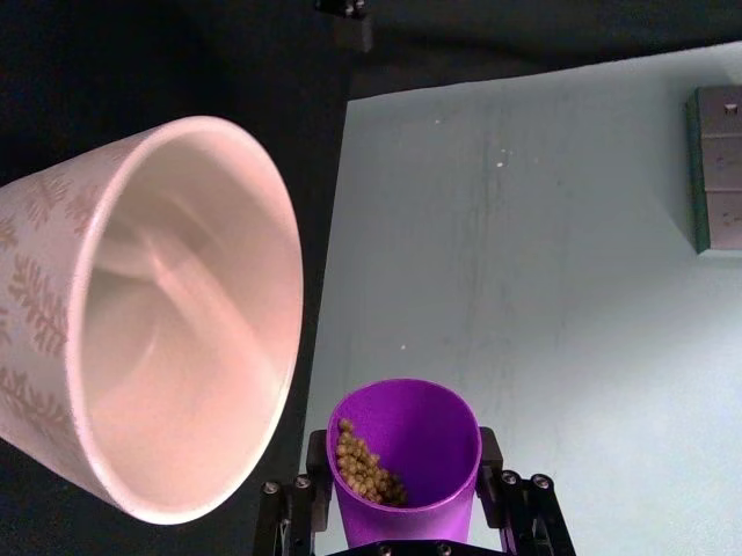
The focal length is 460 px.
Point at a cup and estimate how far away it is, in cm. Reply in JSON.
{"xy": [153, 284], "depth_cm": 21.1}
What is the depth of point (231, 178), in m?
0.184
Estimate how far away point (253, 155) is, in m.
0.170
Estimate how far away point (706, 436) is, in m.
0.615
